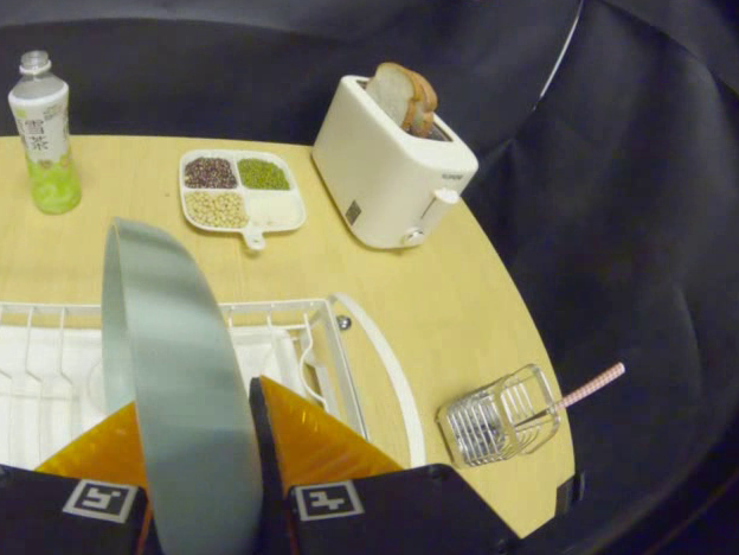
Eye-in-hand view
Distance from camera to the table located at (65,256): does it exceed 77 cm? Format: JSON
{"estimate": false}
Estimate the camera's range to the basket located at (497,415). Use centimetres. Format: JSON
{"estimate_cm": 38}
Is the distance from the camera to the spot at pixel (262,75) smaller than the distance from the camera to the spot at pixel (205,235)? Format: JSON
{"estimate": false}
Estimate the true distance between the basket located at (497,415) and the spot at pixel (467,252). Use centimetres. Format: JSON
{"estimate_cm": 37}
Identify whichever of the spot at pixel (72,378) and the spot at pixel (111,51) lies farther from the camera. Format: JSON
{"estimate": "spot at pixel (111,51)"}
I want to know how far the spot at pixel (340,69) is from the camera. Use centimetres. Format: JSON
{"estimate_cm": 61}
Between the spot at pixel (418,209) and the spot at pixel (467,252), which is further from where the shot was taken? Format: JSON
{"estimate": "spot at pixel (467,252)"}
